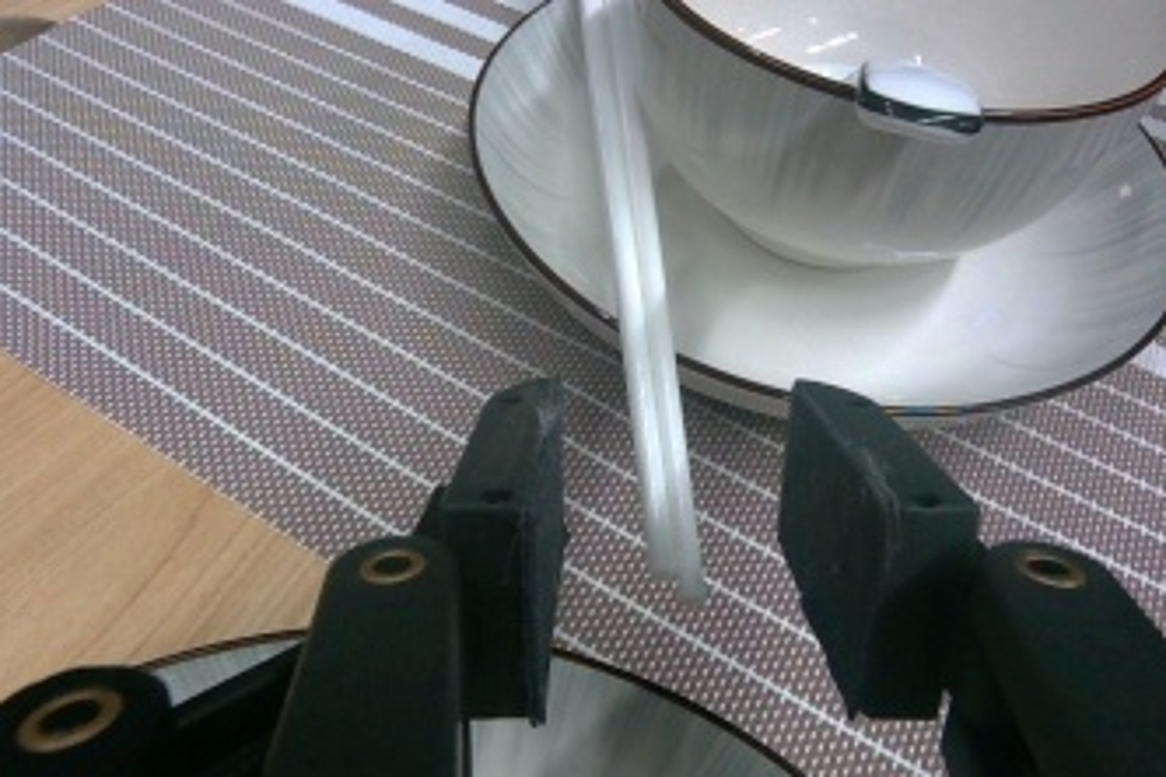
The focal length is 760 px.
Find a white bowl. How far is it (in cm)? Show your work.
Position in the image: (814, 148)
Opposite edges: (653, 133), (1132, 133)
Apparent size = 1132 - 653 = 479 px
Real size ≈ 9.3 cm
Depth = focal length * real size / apparent size = 760 * 9.3 / 479 = 14.8 cm
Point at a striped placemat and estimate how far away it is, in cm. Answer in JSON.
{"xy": [176, 201], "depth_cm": 20.8}
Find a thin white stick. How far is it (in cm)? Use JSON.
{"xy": [653, 337], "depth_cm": 13.0}
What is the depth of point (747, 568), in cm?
15.9
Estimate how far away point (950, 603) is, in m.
0.074
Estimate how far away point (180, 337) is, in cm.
18.2
